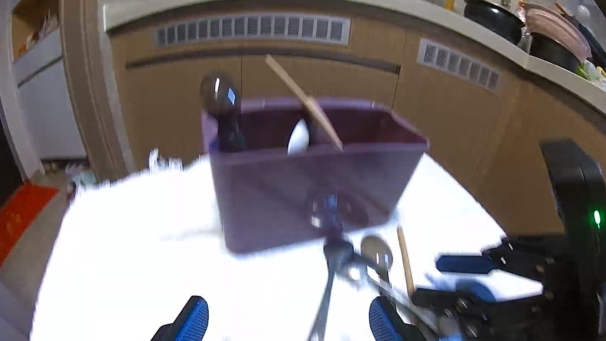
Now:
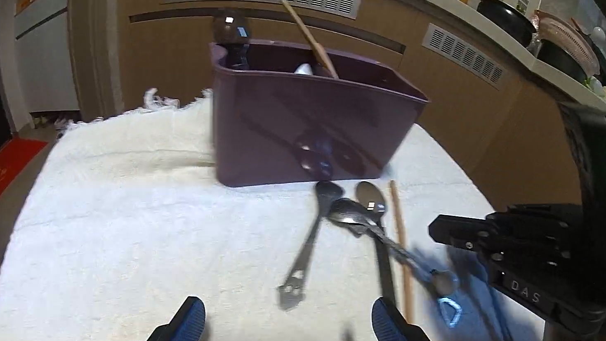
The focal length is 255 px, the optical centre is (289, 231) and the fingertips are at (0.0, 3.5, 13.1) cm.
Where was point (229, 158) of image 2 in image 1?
[235, 231]
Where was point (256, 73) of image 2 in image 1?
[250, 159]
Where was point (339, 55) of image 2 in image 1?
[334, 108]
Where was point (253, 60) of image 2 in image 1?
[246, 129]
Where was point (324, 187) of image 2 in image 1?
[333, 249]
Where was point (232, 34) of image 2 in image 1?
[222, 102]
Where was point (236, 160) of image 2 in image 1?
[242, 232]
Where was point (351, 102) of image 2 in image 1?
[352, 160]
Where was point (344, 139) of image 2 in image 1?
[350, 191]
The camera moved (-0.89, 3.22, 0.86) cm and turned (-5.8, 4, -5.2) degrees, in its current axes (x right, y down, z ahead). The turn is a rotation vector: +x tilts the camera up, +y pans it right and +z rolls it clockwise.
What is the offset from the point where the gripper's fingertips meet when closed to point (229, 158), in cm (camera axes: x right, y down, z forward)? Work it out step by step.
Same point in image 1: (235, 231)
Lens distortion: too large to triangulate
Depth ~ 19.3 cm
Right of the camera ~ -4.7 cm
Down from the camera ~ -5.8 cm
Offset = (right, down, depth) - fingertips = (-4.7, -5.8, 19.3) - (0.0, 3.5, 13.1) = (-4.7, -9.3, 6.2) cm
Between the fingers? no
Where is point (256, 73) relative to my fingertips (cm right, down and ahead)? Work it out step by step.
Same point in image 1: (250, 159)
Lens distortion: too large to triangulate
Depth ~ 13.3 cm
Right of the camera ~ -2.0 cm
Down from the camera ~ -9.6 cm
Offset = (right, down, depth) - fingertips = (-2.0, -9.6, 13.3) - (0.0, 3.5, 13.1) = (-2.0, -13.1, 0.2) cm
Between the fingers? no
